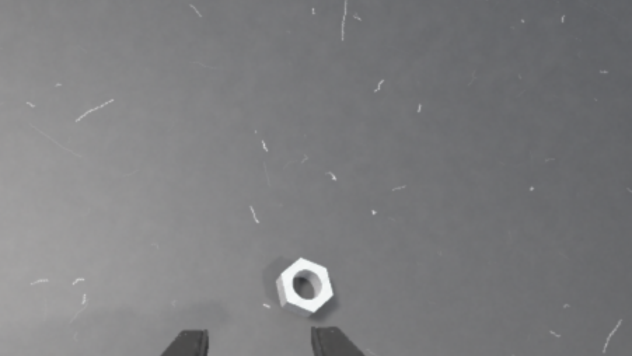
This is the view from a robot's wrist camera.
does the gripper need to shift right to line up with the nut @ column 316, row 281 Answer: yep
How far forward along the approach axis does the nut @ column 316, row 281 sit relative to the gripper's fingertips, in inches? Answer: The nut @ column 316, row 281: 1.6 in.
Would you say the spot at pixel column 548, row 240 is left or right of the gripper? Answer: Easy: right.
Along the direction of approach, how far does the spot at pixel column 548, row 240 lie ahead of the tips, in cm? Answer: Roughly 7.6 cm.
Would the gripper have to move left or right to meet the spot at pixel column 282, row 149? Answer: Looks like right.
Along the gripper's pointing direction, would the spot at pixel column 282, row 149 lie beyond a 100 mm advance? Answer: nope
